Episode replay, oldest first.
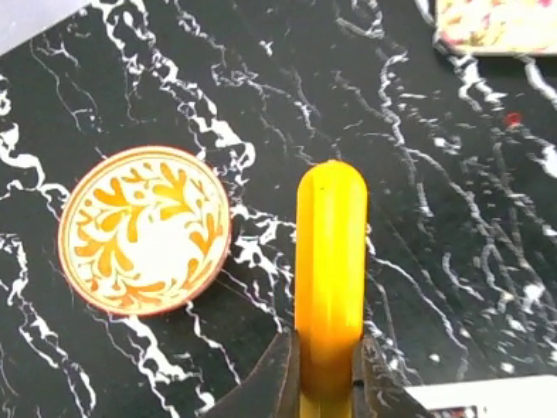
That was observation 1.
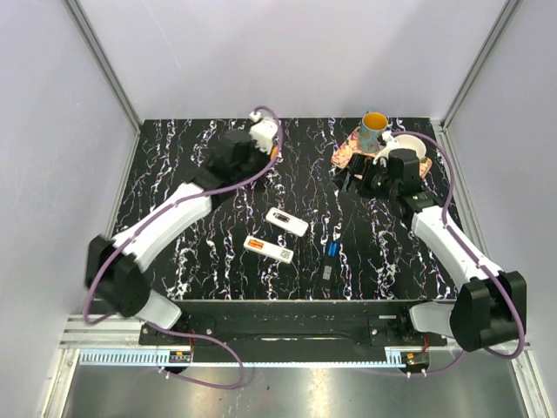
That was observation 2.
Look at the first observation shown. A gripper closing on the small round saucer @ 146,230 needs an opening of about 0.114m.
